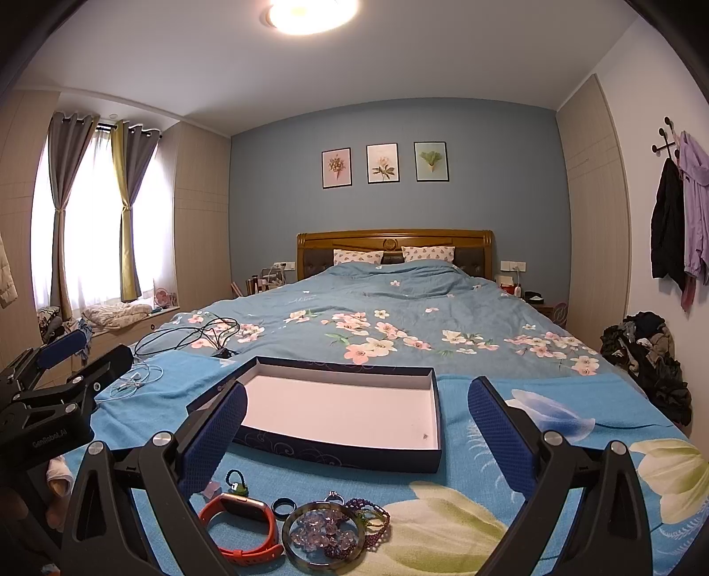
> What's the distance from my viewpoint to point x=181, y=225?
Around 2.14 m
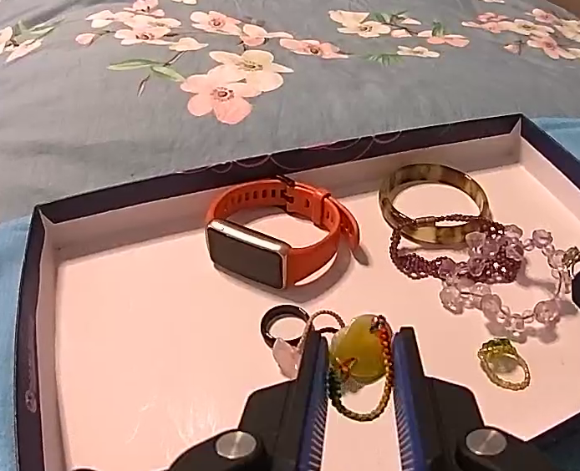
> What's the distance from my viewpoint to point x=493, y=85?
Around 0.56 m
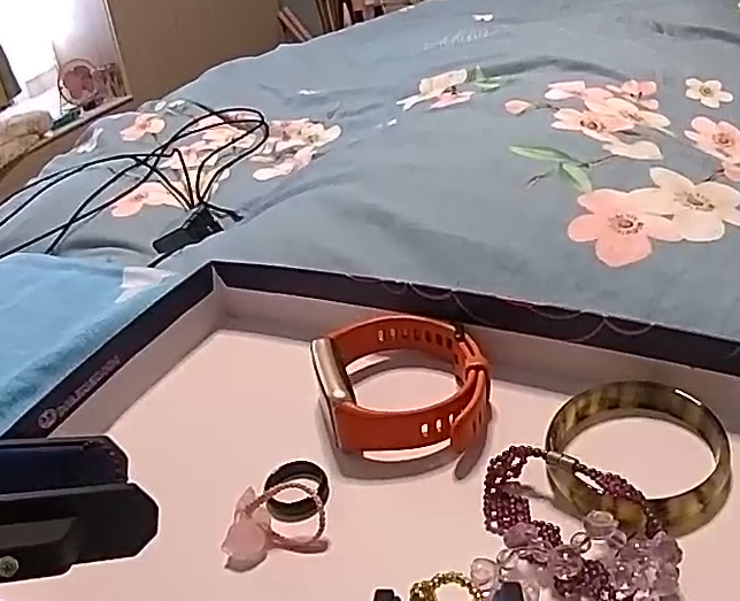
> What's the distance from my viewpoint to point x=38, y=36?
Around 2.38 m
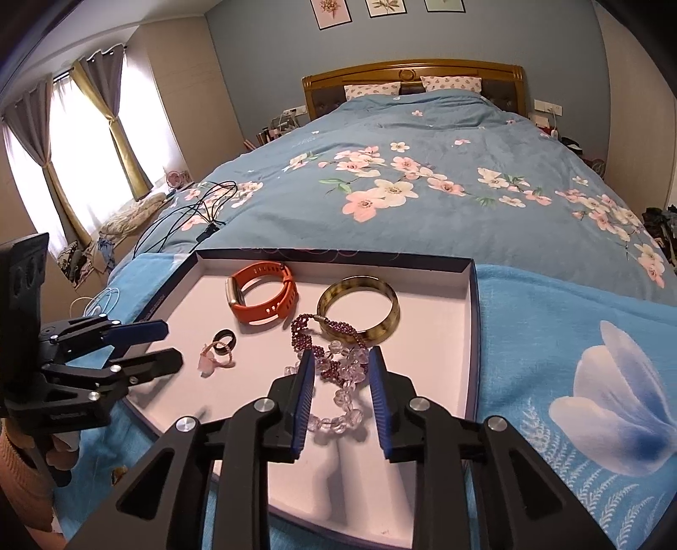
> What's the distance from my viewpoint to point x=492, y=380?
Around 0.13 m
